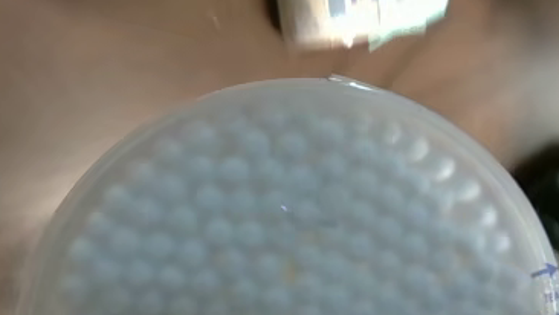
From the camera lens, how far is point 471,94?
47.6 cm

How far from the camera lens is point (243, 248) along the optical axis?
7.7cm

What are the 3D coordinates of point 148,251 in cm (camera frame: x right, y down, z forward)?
(-2.0, 1.5, 7.6)

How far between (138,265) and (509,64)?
0.50m

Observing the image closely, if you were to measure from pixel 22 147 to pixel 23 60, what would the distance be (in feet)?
0.17

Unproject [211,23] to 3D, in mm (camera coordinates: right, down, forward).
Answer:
(-46, -91, 348)

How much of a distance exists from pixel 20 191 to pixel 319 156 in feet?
0.94

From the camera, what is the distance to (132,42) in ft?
1.07

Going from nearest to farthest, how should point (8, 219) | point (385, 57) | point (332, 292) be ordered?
point (332, 292) → point (8, 219) → point (385, 57)

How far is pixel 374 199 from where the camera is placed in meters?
0.08

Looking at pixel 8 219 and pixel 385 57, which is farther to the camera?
pixel 385 57

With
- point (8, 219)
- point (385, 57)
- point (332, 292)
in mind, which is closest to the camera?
point (332, 292)

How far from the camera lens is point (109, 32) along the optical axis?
1.049 feet

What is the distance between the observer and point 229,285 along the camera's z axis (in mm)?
76

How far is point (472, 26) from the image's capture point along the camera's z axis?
18.16 inches

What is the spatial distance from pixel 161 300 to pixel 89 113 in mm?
272

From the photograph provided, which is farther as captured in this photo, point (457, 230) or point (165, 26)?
point (165, 26)

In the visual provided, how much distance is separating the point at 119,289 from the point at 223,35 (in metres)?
0.30

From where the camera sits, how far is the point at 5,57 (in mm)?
296

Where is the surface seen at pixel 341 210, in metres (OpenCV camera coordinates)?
(0.010, 0.008, 0.078)

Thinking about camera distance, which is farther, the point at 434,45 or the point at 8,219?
the point at 434,45

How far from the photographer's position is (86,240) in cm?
7.6

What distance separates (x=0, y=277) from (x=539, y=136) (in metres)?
0.52
